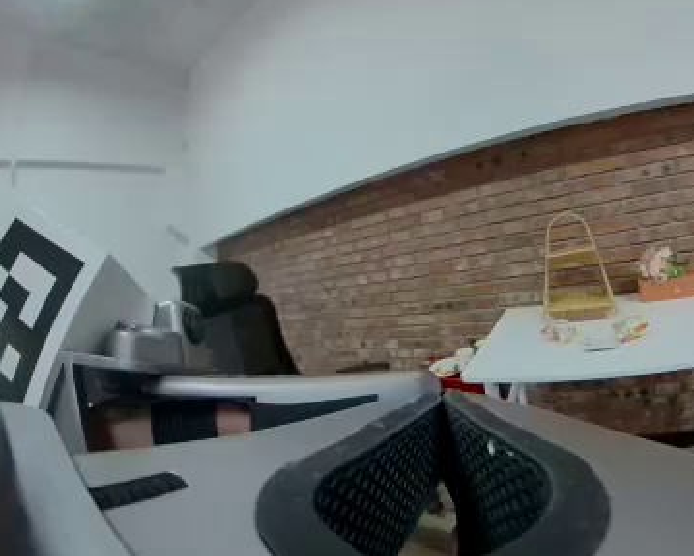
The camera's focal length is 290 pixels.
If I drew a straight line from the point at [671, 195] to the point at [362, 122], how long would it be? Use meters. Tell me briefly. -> That's roughly 1.34 meters.
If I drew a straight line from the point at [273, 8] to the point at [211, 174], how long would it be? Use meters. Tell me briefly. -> That's roughly 1.32 meters.
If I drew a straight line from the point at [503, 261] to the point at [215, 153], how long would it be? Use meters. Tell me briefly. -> That's roughly 2.25 meters.
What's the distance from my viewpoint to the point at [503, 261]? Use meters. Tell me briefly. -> The depth is 1.06 meters.
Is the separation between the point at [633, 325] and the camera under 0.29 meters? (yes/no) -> No
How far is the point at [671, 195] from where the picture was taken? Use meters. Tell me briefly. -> Roughly 0.58 meters.
